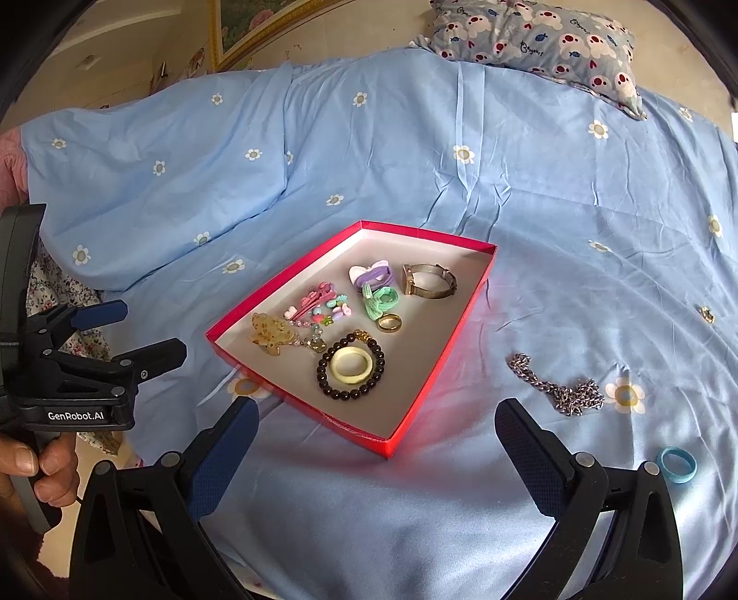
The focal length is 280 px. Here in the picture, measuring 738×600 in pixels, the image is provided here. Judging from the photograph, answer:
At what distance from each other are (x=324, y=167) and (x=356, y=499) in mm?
777

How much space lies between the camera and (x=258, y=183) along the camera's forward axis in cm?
71.4

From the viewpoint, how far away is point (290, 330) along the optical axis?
0.247 meters

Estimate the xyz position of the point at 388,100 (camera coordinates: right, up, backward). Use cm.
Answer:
(3.3, 52.5, -54.4)

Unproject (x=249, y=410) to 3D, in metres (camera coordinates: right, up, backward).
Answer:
(-0.047, -0.035, -0.095)

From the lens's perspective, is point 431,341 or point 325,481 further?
point 431,341

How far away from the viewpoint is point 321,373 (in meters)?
0.228

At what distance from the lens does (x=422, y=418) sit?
18.8 centimetres

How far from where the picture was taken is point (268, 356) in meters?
0.255

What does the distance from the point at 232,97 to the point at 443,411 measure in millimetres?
1075

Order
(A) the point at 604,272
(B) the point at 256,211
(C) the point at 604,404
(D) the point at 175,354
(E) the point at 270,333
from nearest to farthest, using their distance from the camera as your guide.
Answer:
(D) the point at 175,354 → (C) the point at 604,404 → (E) the point at 270,333 → (A) the point at 604,272 → (B) the point at 256,211

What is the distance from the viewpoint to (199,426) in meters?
0.204

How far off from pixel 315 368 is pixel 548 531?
0.214 meters

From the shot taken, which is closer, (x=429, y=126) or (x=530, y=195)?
(x=530, y=195)

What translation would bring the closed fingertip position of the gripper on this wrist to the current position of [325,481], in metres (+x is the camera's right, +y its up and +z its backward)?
(-0.031, -0.061, -0.018)

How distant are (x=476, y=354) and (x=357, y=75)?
771 millimetres

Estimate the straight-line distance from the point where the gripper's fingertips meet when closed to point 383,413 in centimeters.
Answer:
7.5

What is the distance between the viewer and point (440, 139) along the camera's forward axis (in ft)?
1.677

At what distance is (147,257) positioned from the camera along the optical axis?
1.649ft

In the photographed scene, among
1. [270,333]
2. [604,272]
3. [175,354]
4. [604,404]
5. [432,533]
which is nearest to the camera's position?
[432,533]

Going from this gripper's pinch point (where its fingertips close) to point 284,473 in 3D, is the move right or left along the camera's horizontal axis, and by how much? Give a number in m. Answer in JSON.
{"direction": "left", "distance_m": 0.059}

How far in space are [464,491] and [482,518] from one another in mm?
21

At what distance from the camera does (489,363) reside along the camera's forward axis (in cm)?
21.9

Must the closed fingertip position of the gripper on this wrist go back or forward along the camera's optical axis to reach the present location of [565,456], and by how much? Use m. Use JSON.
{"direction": "back", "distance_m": 0.066}

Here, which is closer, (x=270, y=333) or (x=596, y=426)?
(x=596, y=426)

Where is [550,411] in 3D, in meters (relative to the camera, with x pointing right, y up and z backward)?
(0.128, -0.069, -0.169)

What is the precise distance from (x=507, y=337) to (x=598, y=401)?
106 millimetres
